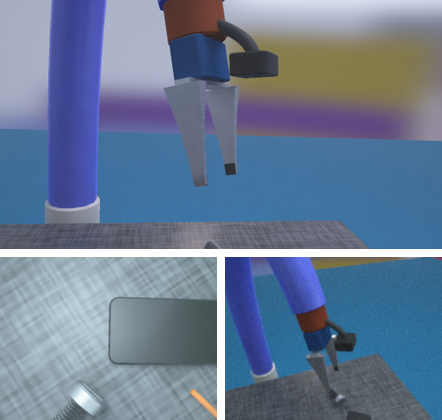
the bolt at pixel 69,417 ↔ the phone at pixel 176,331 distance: 5 in
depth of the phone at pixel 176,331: 10 in
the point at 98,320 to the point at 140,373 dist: 3 in
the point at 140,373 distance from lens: 10 in
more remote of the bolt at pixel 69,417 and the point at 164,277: the point at 164,277
